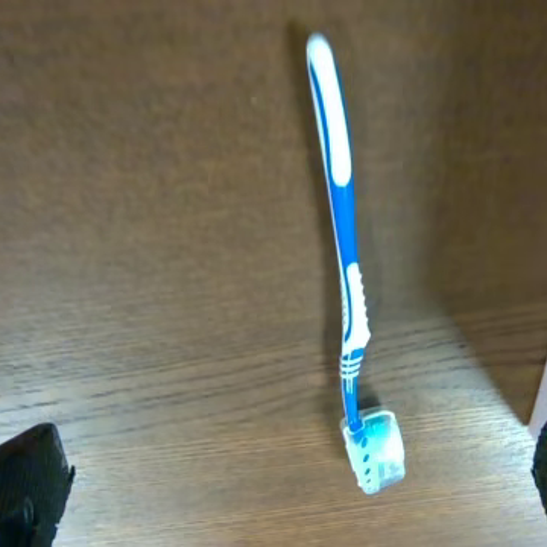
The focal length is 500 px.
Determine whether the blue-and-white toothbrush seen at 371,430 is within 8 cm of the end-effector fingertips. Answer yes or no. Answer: no
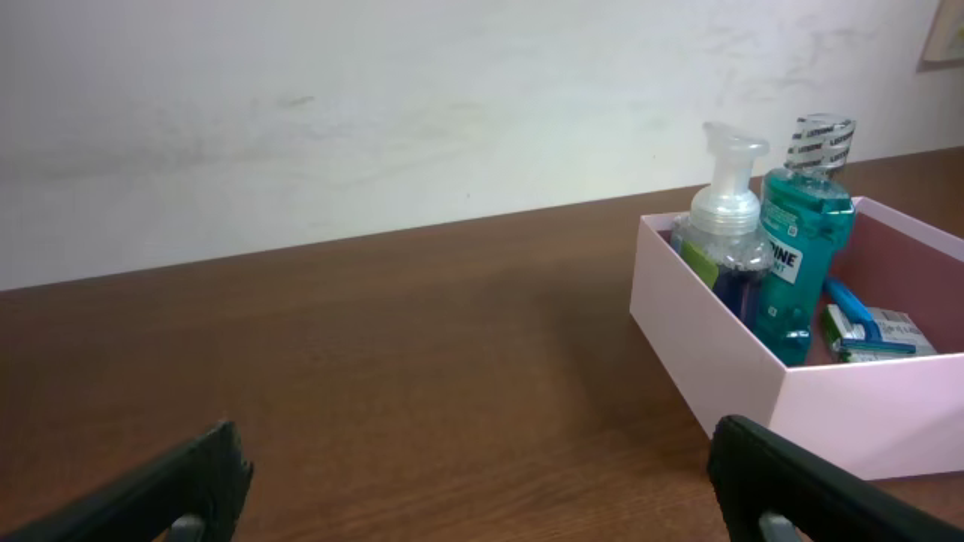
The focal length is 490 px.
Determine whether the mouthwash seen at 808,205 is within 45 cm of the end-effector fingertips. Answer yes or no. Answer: yes
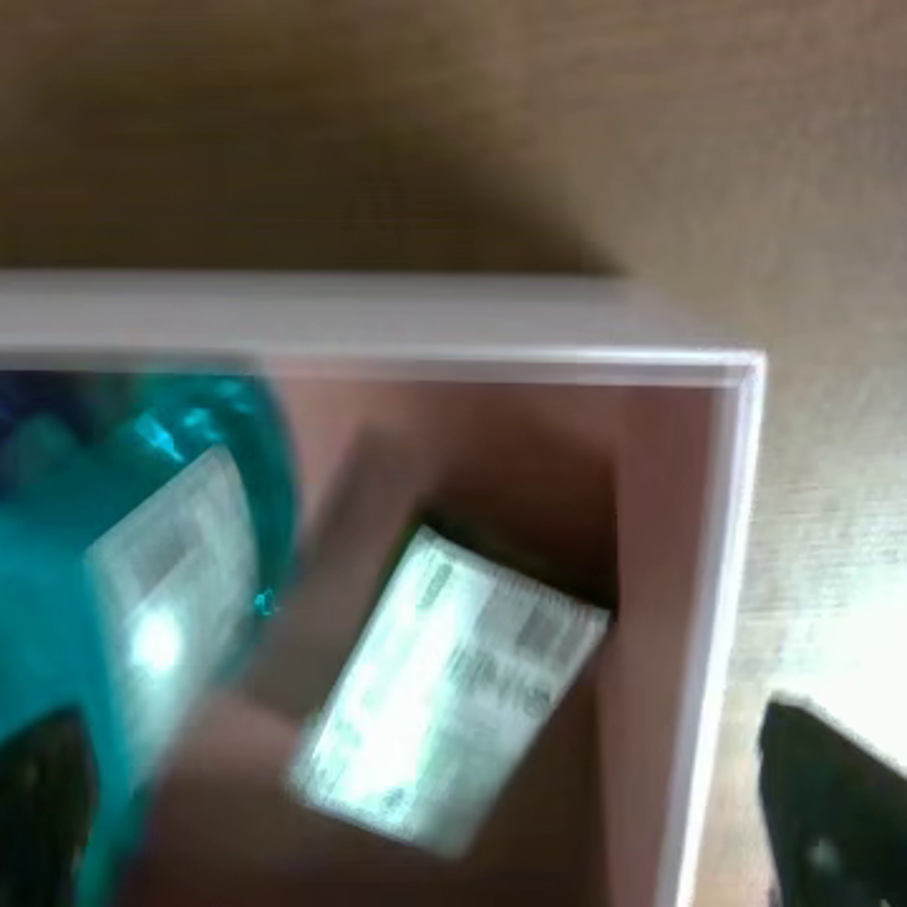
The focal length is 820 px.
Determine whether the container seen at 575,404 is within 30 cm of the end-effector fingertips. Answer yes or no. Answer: yes
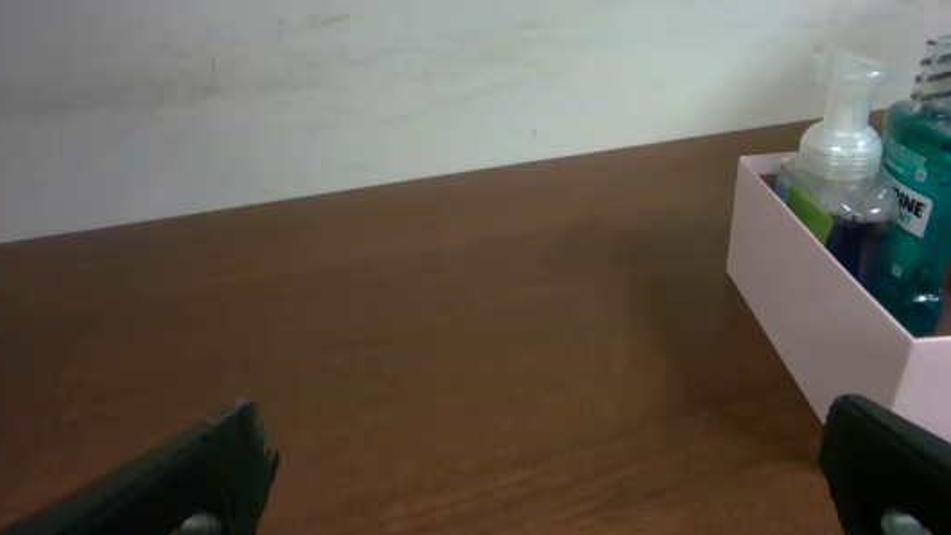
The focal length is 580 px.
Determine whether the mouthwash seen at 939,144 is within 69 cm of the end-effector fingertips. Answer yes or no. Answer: yes
